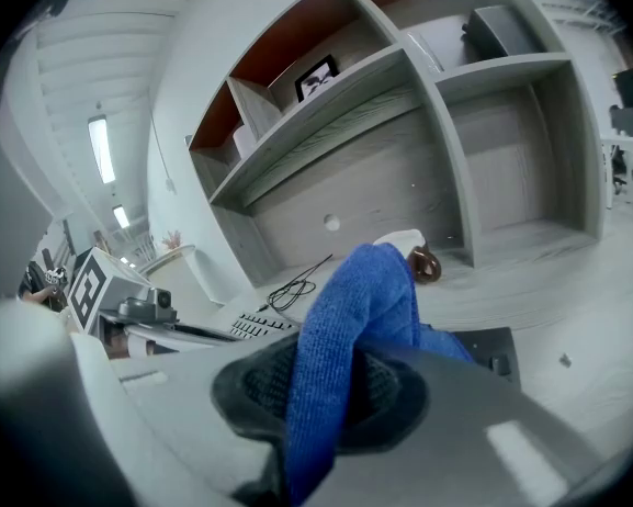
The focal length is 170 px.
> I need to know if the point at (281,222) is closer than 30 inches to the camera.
yep
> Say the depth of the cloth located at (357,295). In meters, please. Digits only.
0.08
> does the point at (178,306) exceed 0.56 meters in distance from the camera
yep
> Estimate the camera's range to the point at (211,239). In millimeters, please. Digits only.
1075
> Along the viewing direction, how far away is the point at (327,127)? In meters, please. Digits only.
0.31
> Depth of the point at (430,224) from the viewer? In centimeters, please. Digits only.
32
